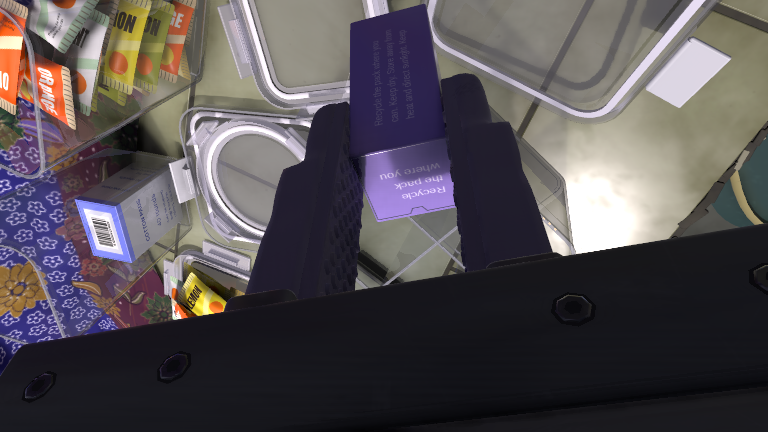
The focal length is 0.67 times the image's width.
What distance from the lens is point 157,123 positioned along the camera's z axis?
47.2 centimetres

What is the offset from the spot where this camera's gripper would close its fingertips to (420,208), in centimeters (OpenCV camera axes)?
(0.5, 2.6, -0.2)

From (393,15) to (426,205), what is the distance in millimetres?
66

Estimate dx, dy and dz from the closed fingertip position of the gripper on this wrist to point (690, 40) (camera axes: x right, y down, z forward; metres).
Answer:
(0.149, -0.060, 0.110)

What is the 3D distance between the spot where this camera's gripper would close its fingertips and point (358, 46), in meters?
0.031

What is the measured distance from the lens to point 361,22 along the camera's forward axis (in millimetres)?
170

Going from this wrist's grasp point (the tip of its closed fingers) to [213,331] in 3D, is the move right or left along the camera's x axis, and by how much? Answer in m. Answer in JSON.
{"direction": "left", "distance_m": 0.028}

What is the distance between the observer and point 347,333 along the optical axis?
6.4 cm

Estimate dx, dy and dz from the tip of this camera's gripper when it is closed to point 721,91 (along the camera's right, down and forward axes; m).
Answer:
(0.206, -0.050, 0.174)

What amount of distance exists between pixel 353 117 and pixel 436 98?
0.023 meters

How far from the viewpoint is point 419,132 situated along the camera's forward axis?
131 mm

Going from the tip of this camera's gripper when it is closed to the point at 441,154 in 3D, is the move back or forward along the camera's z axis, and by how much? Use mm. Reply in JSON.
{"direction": "back", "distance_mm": 18}

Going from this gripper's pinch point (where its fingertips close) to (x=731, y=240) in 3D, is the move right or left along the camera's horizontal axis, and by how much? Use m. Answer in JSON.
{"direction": "right", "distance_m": 0.035}

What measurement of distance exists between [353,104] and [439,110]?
0.026 meters

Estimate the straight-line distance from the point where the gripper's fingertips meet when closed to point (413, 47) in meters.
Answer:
0.023

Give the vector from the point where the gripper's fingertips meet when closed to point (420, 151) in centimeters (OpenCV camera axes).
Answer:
(0.4, 1.1, -1.9)

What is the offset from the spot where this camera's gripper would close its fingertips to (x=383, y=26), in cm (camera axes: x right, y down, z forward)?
(-0.5, -3.3, 1.5)

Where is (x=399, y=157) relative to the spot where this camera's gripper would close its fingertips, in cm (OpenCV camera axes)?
(-0.1, 1.3, -1.8)

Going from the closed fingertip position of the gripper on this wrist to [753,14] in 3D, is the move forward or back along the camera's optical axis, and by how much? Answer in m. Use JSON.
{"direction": "forward", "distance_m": 0.149}

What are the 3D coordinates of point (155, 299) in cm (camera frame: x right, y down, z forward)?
(-26.1, 9.5, 59.1)
